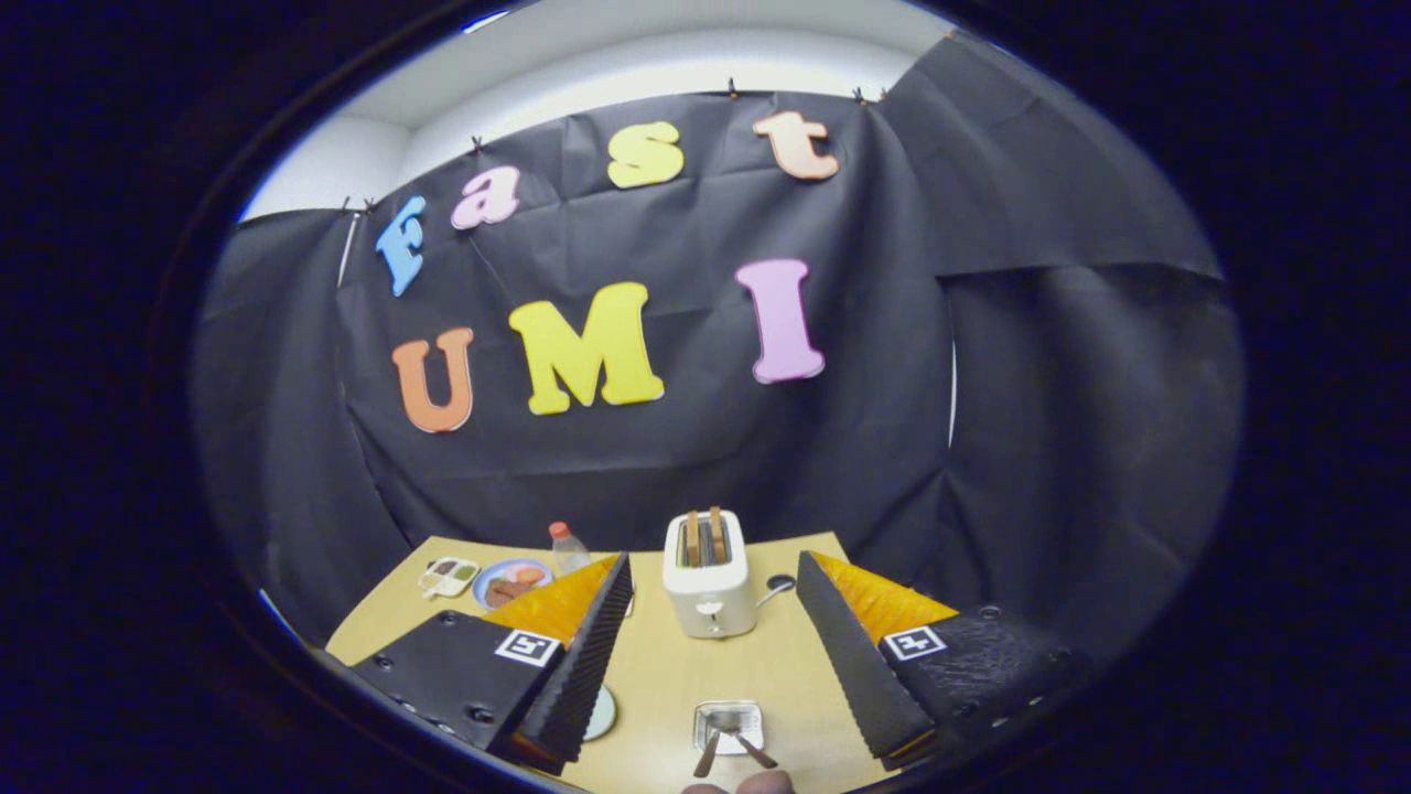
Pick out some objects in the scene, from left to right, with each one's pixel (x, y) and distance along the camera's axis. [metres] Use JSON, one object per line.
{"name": "orange letter", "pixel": [413, 355], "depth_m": 0.719}
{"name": "pink letter", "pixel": [491, 197], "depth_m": 0.651}
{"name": "plate of food", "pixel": [502, 582], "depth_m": 0.557}
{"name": "yellow letter", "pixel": [612, 341], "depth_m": 0.764}
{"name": "yellow letter", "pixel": [642, 154], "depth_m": 0.670}
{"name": "white toaster", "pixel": [706, 572], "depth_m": 0.432}
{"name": "pink letter", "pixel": [787, 353], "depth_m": 0.768}

